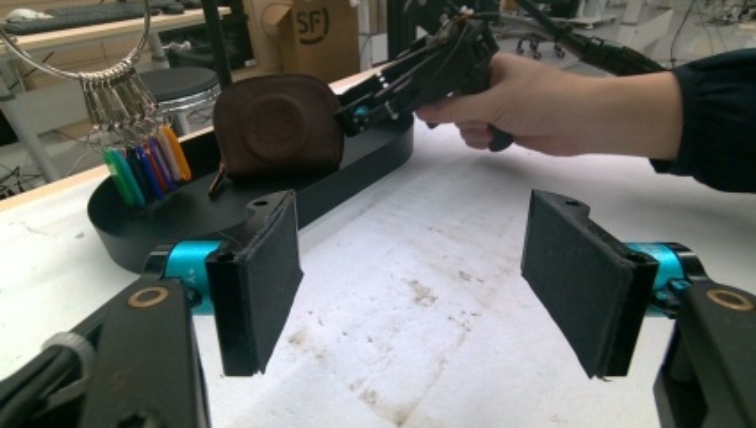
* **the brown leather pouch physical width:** 98 mm
